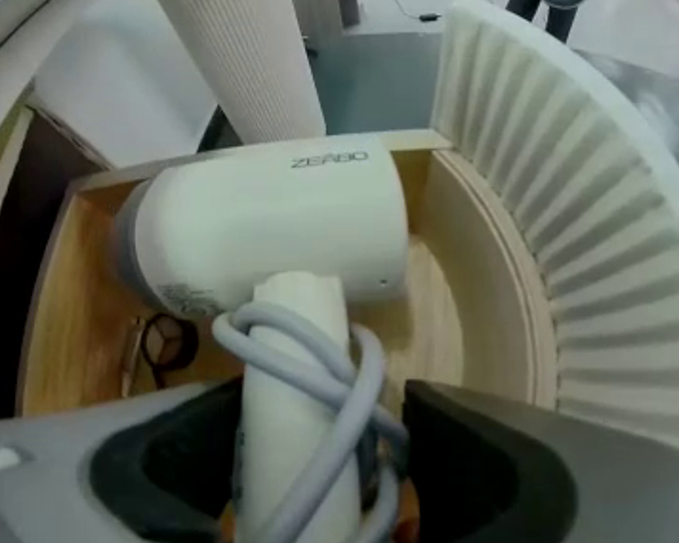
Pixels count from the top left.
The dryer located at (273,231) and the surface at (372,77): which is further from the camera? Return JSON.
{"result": "surface at (372,77)"}
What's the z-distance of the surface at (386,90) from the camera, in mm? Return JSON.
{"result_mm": 1037}
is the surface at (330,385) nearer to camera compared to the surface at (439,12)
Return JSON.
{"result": true}
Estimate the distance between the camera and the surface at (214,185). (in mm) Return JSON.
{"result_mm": 92}
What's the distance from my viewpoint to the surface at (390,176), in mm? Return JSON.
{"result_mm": 92}
